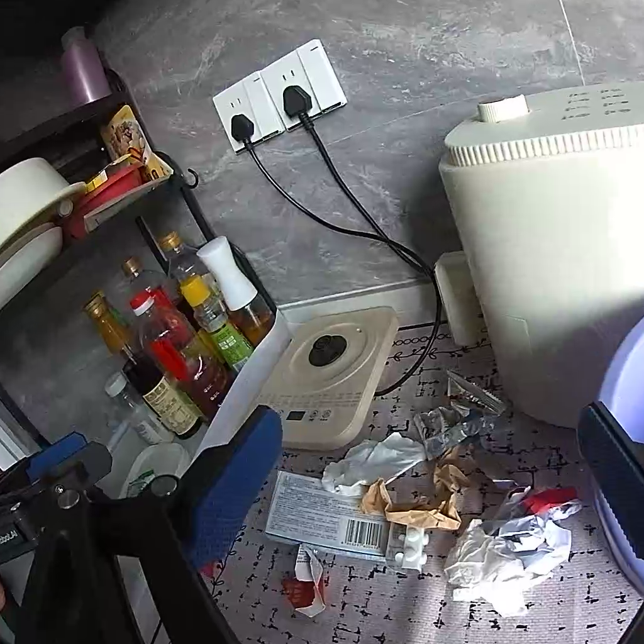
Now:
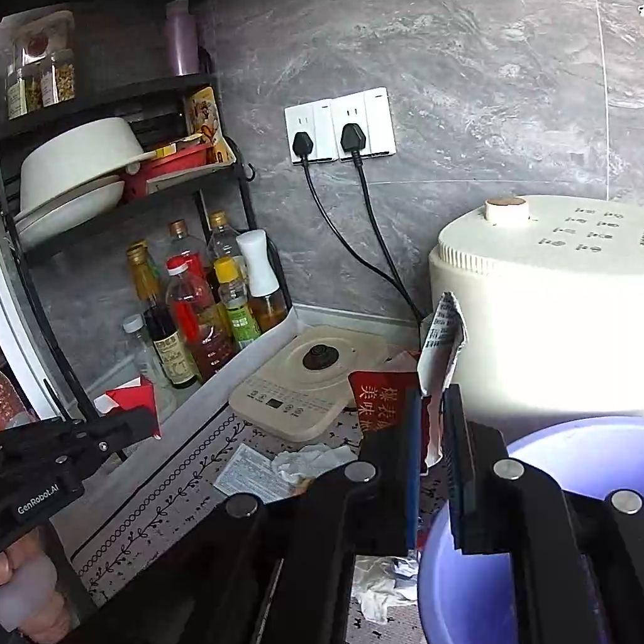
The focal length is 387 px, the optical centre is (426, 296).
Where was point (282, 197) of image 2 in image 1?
[233, 194]
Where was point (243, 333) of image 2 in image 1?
[235, 353]
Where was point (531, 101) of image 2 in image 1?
[481, 10]
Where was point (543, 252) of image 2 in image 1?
[572, 124]
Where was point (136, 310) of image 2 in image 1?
[114, 368]
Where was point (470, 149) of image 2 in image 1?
[429, 75]
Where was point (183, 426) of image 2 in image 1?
hidden
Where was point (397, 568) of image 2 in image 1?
[519, 545]
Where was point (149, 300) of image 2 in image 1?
[124, 353]
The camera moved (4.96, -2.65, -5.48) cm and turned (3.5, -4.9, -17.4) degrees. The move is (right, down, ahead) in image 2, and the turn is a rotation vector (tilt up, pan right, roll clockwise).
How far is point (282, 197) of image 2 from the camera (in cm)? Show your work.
In image 1: (233, 194)
Lens distortion: too large to triangulate
Depth: about 57.8 cm
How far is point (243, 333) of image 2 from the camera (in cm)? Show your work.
In image 1: (235, 353)
Lens distortion: too large to triangulate
Depth: about 58.1 cm
